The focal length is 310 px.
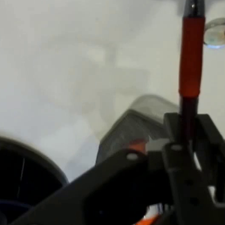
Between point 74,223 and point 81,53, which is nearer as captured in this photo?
point 74,223

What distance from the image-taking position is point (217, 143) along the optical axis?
0.133 m

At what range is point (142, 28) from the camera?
30.7 centimetres

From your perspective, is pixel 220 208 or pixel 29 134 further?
pixel 29 134

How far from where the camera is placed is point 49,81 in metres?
0.347

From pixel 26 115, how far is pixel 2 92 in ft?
0.131

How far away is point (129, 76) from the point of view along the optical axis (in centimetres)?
34.3

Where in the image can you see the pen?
(192,56)

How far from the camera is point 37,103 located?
0.366 meters

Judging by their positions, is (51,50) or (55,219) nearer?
(55,219)

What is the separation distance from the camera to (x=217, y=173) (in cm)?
13.2

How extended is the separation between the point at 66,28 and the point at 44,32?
2.2cm

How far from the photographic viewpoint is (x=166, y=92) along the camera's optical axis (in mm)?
357

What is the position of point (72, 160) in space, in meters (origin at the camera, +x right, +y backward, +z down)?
(-0.054, -0.430, 0.064)

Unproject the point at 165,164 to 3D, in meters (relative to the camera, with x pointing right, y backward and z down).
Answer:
(0.020, -0.117, 0.020)

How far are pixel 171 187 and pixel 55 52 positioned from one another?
0.831ft

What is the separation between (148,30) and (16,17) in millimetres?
129

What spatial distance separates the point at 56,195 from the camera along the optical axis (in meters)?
0.101
